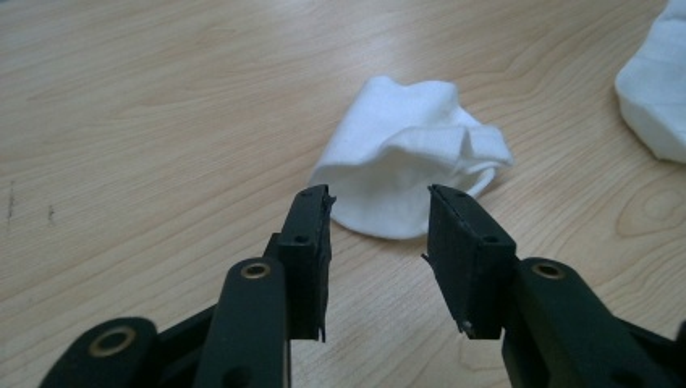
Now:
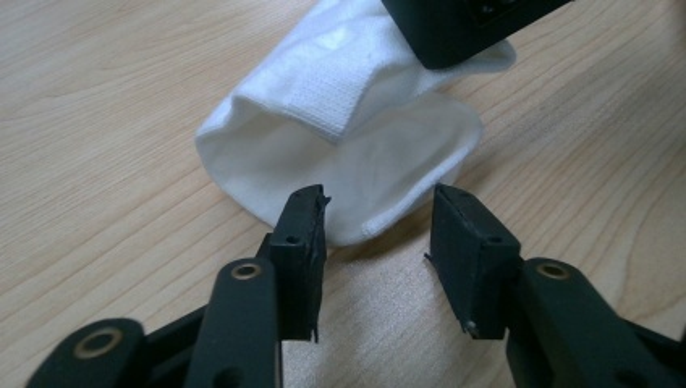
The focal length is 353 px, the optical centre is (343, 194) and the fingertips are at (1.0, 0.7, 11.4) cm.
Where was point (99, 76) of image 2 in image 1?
[183, 94]
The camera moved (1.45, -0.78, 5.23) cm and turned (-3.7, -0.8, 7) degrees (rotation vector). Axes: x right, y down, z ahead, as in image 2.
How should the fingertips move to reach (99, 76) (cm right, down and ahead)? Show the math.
In image 1: (183, 94)
Lens distortion: small
With the camera's turn undone = (183, 94) rotated by (3.7, 0.8, -7) degrees = (173, 90)
Shift in x = 173 - 99 = 74 px
Pixels from centre = 173 - 343 = -170 px
Depth = (focal length * move right - pixels from centre * move ahead) / shift = (353 * 1.45 - (-170) * 5.23) / 74 = (511.85 - (-889.1)) / 74 = 1400.95 / 74 = 18.9 cm
Right of the camera ~ -13.2 cm
Down from the camera ~ -6.4 cm
Offset = (right, down, depth) - fingertips = (-13.2, -6.4, 18.9) - (1.0, 0.7, 11.4) = (-14.2, -7.1, 7.5) cm
Between the fingers? no
